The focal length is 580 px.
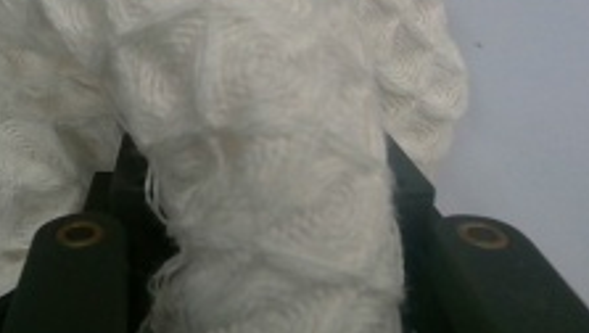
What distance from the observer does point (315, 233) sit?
69mm

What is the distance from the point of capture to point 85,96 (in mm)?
88

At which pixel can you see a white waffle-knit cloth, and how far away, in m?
(191, 56), 0.071 m

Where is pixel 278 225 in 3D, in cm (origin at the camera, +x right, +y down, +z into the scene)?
(-0.2, 0.7, 6.9)

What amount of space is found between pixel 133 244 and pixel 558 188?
0.333 feet

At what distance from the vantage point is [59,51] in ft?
0.273

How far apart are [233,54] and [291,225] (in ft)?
0.072

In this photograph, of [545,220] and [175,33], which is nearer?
[175,33]

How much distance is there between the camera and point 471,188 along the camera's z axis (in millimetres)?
135

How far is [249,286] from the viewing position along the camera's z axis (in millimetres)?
68

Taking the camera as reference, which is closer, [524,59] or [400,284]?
[400,284]

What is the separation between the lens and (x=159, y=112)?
72 millimetres

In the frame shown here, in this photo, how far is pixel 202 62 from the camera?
0.070 metres

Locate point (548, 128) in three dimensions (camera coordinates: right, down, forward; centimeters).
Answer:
(5.8, -0.9, 14.4)

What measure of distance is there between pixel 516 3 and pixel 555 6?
10mm

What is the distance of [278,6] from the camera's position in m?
0.075
